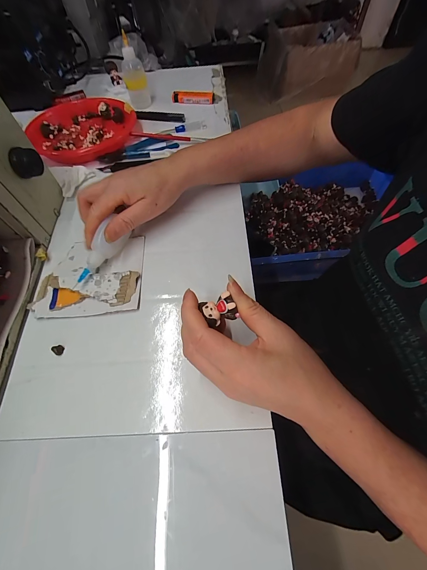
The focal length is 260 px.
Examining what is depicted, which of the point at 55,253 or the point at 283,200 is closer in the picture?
the point at 55,253

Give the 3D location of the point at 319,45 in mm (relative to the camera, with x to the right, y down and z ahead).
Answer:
(646, -1467, 1578)

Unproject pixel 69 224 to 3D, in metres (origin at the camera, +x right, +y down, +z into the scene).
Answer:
(-0.200, -0.084, 0.357)

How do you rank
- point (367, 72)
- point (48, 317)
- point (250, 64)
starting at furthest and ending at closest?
point (367, 72) > point (250, 64) > point (48, 317)

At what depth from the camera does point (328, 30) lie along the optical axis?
160.6 cm

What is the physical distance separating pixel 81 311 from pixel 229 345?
0.598 feet

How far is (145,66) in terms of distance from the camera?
0.58 metres

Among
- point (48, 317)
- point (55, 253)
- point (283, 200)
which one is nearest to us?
point (48, 317)

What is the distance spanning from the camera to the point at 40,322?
0.28 metres

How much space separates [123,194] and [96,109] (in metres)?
0.31

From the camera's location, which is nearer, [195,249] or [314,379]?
[314,379]

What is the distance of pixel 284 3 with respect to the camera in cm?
178.1

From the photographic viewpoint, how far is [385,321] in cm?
22.3

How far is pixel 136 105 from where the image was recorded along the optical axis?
49.5 centimetres

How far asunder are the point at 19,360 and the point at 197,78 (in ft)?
1.94

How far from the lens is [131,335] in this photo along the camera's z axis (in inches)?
10.63

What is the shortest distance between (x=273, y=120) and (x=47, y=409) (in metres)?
0.41

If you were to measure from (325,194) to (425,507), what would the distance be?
88.1 centimetres

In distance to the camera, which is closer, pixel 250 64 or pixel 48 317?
pixel 48 317

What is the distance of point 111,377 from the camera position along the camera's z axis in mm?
252

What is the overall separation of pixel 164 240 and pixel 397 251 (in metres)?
0.25

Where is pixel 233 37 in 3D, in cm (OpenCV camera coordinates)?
(13.7, -168.1, 175.3)

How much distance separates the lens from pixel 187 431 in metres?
0.23
